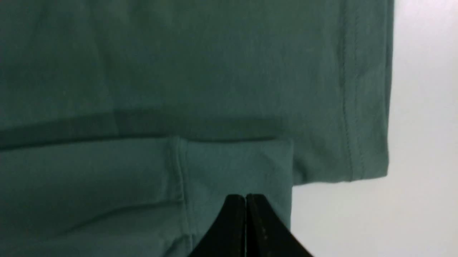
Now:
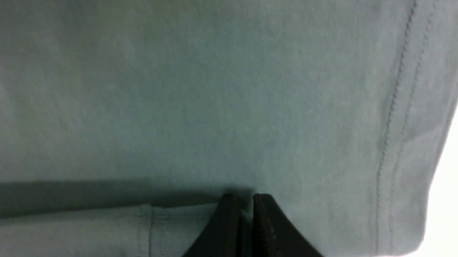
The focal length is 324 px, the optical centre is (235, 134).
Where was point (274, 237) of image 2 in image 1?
on the gripper
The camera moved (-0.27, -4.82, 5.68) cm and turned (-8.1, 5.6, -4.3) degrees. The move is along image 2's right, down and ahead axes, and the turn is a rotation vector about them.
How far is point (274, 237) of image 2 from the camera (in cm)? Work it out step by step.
In image 1: it moves with the camera, so can't triangulate
Depth ≈ 8.5 cm
